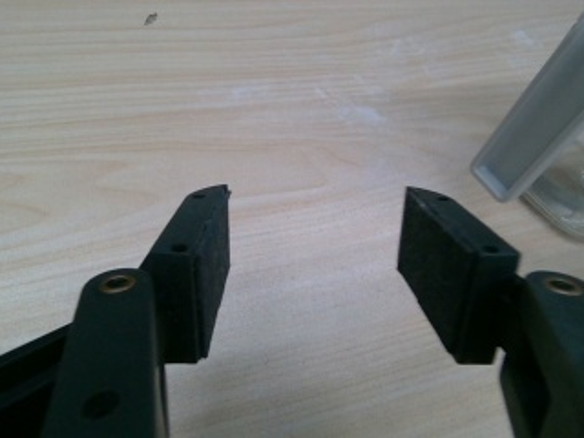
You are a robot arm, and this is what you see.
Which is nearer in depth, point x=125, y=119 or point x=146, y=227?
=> Point x=146, y=227.
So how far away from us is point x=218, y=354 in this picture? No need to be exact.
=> Approx. 130 millimeters.
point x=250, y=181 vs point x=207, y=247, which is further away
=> Point x=250, y=181.
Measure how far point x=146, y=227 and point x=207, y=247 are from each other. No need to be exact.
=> Approx. 81 millimeters.
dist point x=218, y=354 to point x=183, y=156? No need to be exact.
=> Approx. 92 millimeters.
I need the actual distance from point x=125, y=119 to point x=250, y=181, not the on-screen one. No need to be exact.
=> Approx. 71 millimeters.
